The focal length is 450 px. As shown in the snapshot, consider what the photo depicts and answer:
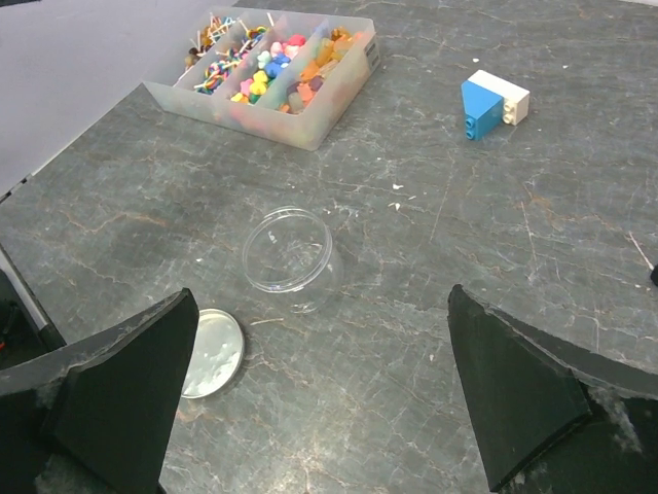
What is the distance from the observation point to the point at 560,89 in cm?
47.1

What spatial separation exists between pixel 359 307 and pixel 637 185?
10.54 inches

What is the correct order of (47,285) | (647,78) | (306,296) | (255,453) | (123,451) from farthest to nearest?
(47,285) > (647,78) > (306,296) > (255,453) > (123,451)

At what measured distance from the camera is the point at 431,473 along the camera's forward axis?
31.9 cm

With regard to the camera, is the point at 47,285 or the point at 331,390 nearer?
the point at 331,390

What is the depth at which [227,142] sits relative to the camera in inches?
22.74

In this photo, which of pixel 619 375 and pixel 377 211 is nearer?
pixel 619 375

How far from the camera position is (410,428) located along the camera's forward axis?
1.109ft

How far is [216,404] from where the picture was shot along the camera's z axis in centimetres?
39.1

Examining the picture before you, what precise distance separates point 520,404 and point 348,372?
29.0 cm

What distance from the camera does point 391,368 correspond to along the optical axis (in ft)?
1.201

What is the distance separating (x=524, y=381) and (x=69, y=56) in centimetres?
82.8

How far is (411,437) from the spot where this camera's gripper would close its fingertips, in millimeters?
234

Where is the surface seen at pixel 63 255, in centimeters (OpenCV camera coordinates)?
(-33.4, 1.1, 55.2)

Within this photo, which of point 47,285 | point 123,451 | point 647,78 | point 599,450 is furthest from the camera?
point 47,285

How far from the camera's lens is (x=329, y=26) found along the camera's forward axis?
571 millimetres

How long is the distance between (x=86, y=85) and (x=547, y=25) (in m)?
0.700

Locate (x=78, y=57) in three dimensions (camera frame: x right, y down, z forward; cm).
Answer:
(-40.5, -30.7, 71.0)

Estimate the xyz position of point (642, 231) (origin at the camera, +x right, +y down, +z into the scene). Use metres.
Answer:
(0.260, -0.013, 0.369)

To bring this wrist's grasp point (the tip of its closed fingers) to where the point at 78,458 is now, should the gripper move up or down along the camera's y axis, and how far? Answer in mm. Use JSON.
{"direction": "down", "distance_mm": 21}

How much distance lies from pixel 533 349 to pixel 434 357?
0.922ft

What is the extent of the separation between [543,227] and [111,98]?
732 millimetres

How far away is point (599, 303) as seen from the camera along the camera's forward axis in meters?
0.348

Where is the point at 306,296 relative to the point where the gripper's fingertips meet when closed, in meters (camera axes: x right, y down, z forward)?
(-0.018, 0.029, 0.265)

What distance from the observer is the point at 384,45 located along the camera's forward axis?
59.3 cm

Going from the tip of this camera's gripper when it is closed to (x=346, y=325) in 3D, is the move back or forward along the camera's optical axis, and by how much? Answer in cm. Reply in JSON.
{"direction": "forward", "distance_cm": 24.8}
